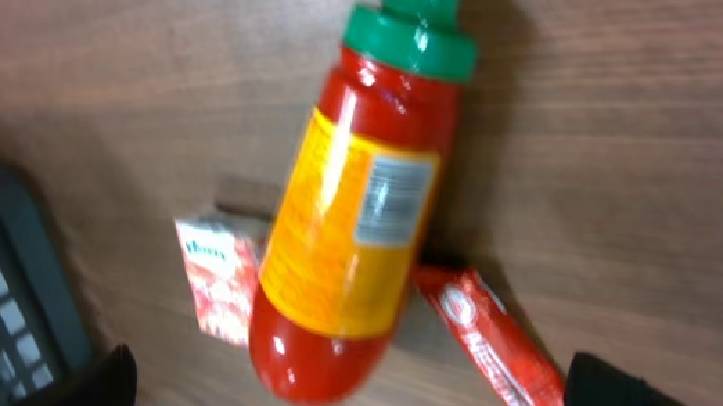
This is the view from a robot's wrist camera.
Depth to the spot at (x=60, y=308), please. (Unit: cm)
The spot at (x=60, y=308) sits about 40.1 cm away.
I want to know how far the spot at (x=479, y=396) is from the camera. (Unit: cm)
It's 21.2 cm away.
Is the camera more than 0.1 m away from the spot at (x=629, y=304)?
yes
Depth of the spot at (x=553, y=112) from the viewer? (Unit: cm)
The spot at (x=553, y=112) sits about 14.7 cm away.
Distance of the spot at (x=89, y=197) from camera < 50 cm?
yes
